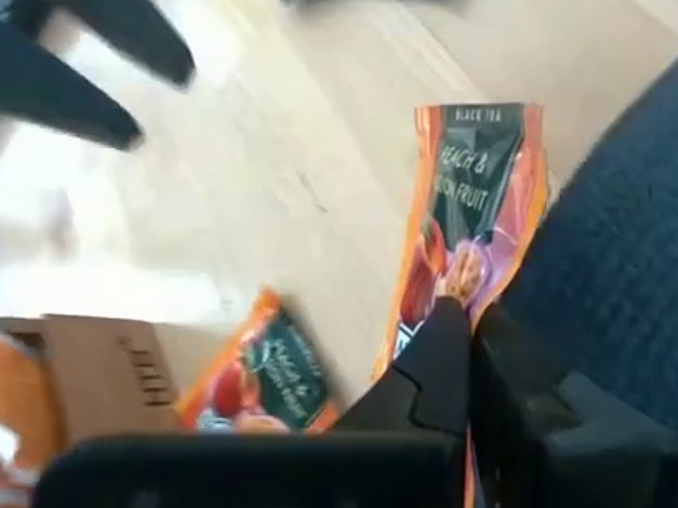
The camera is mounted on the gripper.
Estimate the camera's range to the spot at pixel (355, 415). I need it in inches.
Roughly 2.5 inches from the viewpoint.
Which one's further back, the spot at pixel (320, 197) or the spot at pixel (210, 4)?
Farther: the spot at pixel (210, 4)
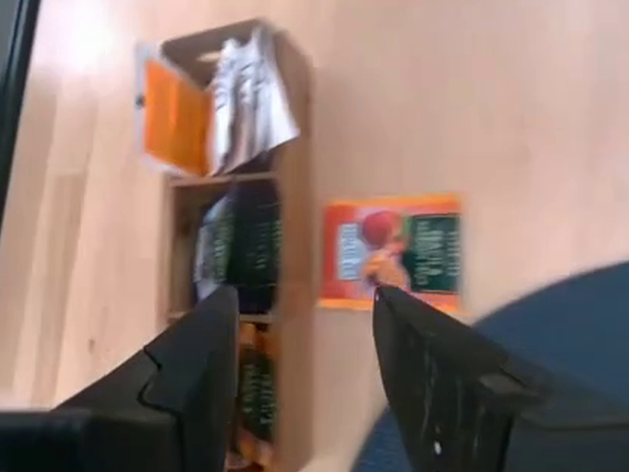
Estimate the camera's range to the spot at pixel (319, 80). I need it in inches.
Roughly 12.6 inches from the viewpoint.
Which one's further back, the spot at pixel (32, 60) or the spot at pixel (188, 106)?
Farther: the spot at pixel (32, 60)
